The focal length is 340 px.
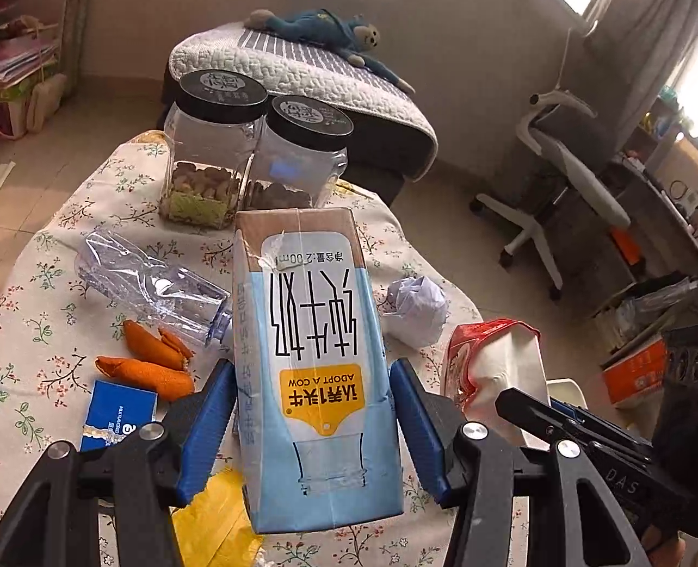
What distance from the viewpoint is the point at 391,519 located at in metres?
0.249

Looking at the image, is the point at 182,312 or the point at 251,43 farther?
the point at 251,43

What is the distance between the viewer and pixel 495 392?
0.180 m

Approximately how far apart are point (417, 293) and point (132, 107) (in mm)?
1166

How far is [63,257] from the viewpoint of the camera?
0.256m

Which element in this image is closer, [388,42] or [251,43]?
[251,43]

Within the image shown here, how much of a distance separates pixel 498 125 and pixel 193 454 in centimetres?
160.0

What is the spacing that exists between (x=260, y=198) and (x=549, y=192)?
4.603 feet

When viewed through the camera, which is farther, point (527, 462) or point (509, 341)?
point (509, 341)

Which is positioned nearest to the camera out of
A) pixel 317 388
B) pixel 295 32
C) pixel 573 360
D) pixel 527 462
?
pixel 527 462

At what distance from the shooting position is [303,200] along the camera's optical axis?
0.371 meters

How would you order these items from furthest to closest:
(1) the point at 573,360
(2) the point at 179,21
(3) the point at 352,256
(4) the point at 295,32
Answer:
(1) the point at 573,360, (2) the point at 179,21, (4) the point at 295,32, (3) the point at 352,256

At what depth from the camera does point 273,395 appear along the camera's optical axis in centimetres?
9.8

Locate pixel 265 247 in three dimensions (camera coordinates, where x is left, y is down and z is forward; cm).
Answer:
(3.0, -1.3, 11.9)

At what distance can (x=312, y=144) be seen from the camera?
0.305 meters

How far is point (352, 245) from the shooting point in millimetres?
125

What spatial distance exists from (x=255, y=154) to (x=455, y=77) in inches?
45.74

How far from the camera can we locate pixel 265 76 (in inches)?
20.02

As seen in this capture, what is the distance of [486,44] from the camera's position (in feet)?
3.223

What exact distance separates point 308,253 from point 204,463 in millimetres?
79

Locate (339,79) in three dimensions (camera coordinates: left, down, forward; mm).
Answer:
(10, -397, 568)

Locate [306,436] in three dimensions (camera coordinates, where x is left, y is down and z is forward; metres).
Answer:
(0.012, 0.047, 0.095)

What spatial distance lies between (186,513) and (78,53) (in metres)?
1.390
